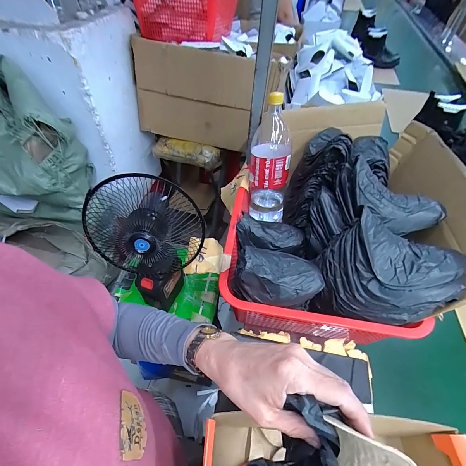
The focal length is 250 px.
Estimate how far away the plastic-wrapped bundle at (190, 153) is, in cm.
116.6
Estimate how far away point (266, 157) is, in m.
0.576
